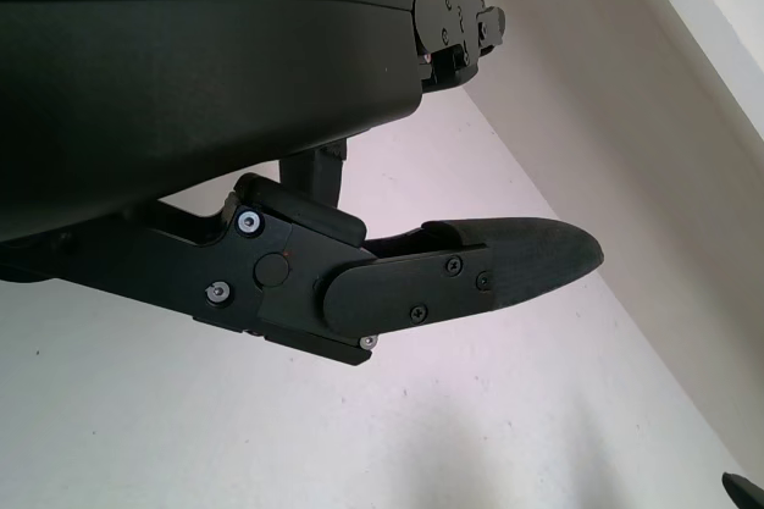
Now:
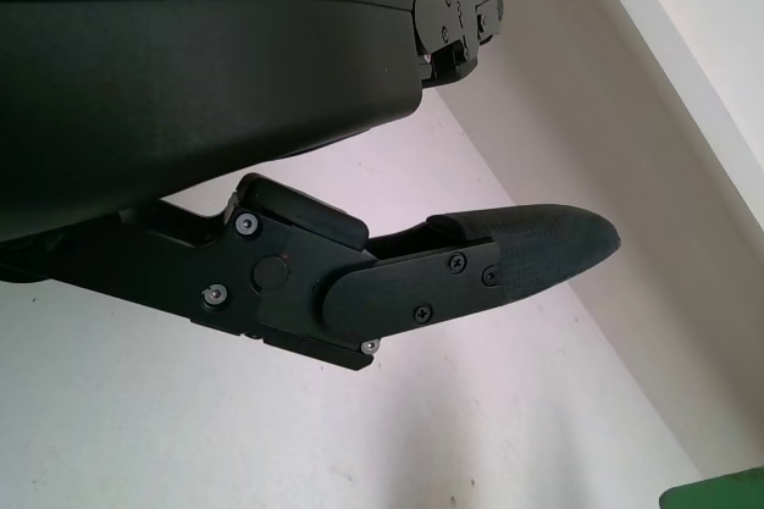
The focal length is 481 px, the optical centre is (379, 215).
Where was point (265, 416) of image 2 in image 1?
[279, 456]
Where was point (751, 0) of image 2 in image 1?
out of view
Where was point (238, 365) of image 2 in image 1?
[250, 401]
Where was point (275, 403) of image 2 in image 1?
[290, 440]
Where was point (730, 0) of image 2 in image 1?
out of view
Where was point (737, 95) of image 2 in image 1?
out of view
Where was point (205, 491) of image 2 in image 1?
out of view
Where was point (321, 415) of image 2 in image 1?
[341, 449]
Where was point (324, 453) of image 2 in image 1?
[343, 491]
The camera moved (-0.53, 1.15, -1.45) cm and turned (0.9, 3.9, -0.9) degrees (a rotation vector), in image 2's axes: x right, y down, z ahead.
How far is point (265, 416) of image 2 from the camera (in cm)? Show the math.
Same point in image 1: (279, 456)
Lens distortion: small
Without the rotation = (279, 456) rotated by (-0.9, -3.9, 0.9) degrees = (239, 468)
Parallax in y = 468 - 416 = 52 px
Pixels from centre = 468 - 215 = 253 px
Depth = (focal length * move down - pixels from centre * move ahead) / parallax = (481 * 1.15 - 253 * (-1.45)) / 52 = (553.15 - (-366.85)) / 52 = 920 / 52 = 17.7 cm
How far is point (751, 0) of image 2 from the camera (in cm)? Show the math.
Same point in image 1: out of view, so can't triangulate
Depth by eye ~ 38.6 cm
